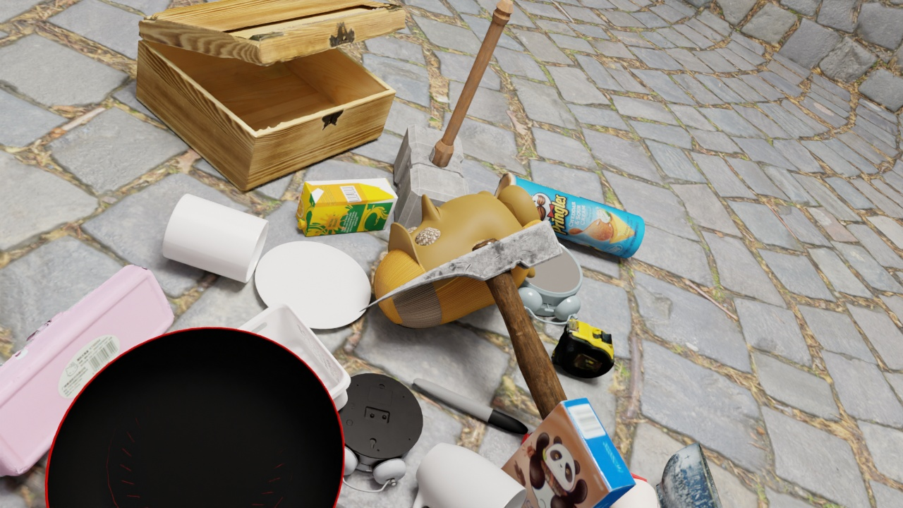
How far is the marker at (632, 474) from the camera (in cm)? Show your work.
Edges: (522, 438), (645, 478)
True size across the view ~ 14.2 cm
Apparent size = sqrt((645 - 522)**2 + (478 - 438)**2) = 129 px
Focal length ~ 650 px
Distance = focal length * true size / apparent size = 650 * 14.2 / 129 = 71.6 cm
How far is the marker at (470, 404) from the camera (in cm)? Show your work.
Edges: (412, 383), (528, 432)
True size across the view ~ 13.9 cm
Apparent size = sqrt((528 - 412)**2 + (432 - 383)**2) = 126 px
Distance = focal length * true size / apparent size = 650 * 13.9 / 126 = 71.7 cm
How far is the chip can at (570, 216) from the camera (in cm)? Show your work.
Edges: (495, 192), (642, 240)
True size across the view ~ 23.7 cm
Apparent size = sqrt((642 - 495)**2 + (240 - 192)**2) = 155 px
Distance = focal length * true size / apparent size = 650 * 23.7 / 155 = 99.4 cm
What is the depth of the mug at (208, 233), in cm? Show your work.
Edges: (168, 222), (262, 253)
True size across the view ~ 11.1 cm
Apparent size = sqrt((262 - 168)**2 + (253 - 222)**2) = 99 px
Distance = focal length * true size / apparent size = 650 * 11.1 / 99 = 72.9 cm
